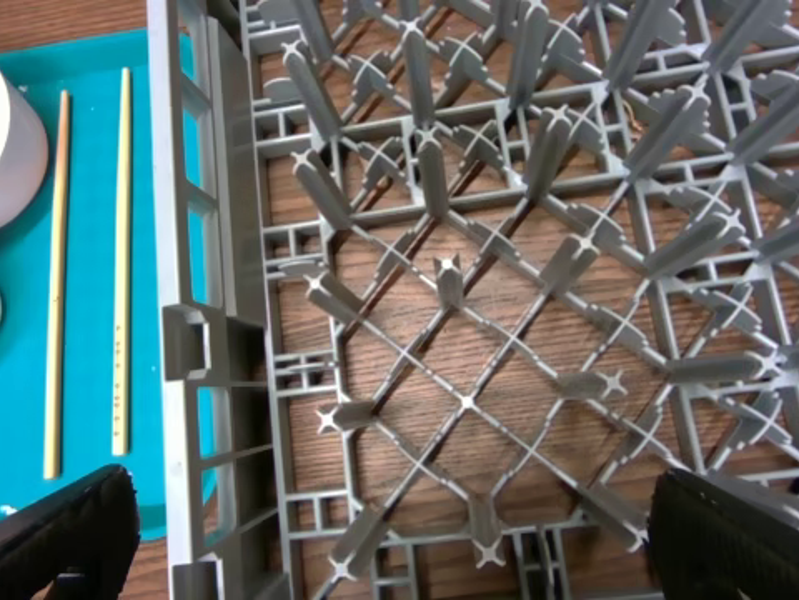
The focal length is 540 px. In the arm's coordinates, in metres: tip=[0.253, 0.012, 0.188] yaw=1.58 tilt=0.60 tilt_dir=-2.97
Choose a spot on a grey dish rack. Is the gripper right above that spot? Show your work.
Grey dish rack: pixel (616, 119)
Spot straight below the gripper: (432, 423)
Offset right in the picture ≈ 0.100 m
Offset up in the picture ≈ 0.161 m
Picture right, in the arm's axes = (cos(yaw), sin(yaw)) = (cos(1.58), sin(1.58)) = (-0.009, 1.000)
Picture up, in the arm's axes = (-sin(yaw), cos(yaw)) = (-1.000, -0.009)
Move = offset right × picture right + offset up × picture up = 0.100 × (-0.009, 1.000) + 0.161 × (-1.000, -0.009) = (-0.162, 0.099) m
Goal = tip + move = (0.253, 0.012) + (-0.162, 0.099) = (0.091, 0.111) m
Distance to move = √((-0.162)² + 0.099²) = 0.190 m
Lined up (within 0.02 m)? 0.190 ≥ 0.02, so no
